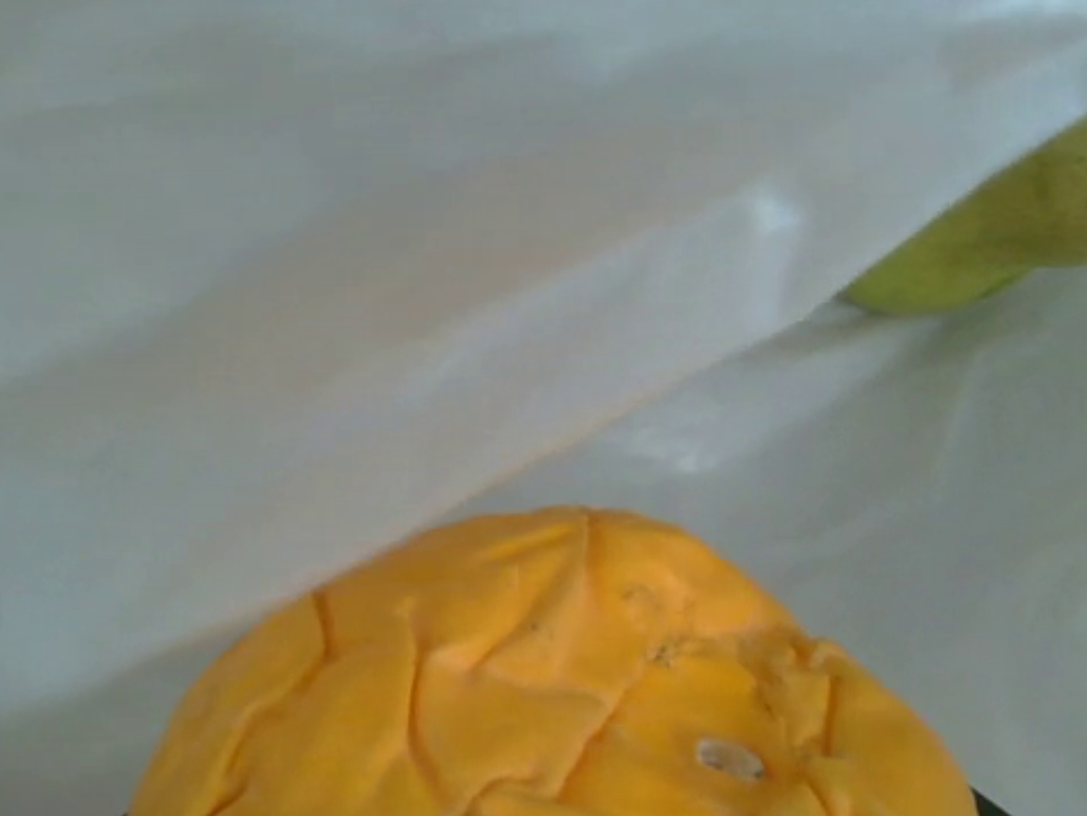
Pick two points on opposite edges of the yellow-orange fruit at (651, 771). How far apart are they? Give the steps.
True size ≈ 7.1 cm
Opposite edges: (147, 771), (959, 771)
Apparent size = 959 − 147 = 812 px
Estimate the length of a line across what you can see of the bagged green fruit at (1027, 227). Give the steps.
True size ≈ 2.4 cm
Opposite edges: (994, 175), (1053, 267)
Apparent size = √((1053 − 994)² + (267 − 175)²) = 109 px
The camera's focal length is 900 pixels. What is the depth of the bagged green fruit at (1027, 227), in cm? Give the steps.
Depth = focal length × true size ÷ apparent size = 900 × 2.4 ÷ 109 = 19.8 cm
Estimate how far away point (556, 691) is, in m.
0.075
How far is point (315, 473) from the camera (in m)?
0.179
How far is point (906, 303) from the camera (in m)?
0.224
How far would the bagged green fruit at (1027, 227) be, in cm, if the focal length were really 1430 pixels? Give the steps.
Depth = focal length × true size ÷ apparent size = 1430 × 2.4 ÷ 109 = 31.5 cm
